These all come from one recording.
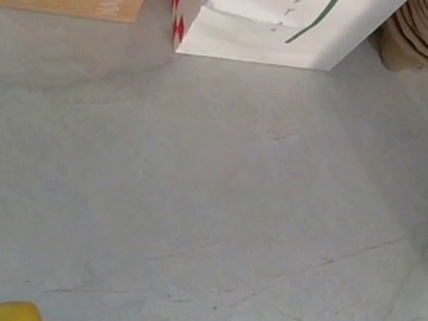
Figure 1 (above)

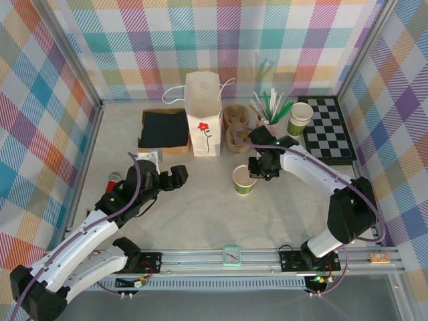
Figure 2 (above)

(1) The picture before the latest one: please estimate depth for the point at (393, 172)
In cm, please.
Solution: 36.2 centimeters
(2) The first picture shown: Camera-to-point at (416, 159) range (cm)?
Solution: 37.3 centimeters
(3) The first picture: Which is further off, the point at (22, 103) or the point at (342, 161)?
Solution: the point at (342, 161)
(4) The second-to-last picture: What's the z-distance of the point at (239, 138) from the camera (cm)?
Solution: 33.0 centimeters
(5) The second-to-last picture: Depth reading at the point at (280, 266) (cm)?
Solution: 31.0 centimeters
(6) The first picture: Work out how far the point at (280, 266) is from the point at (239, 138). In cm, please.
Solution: 7.9 centimeters
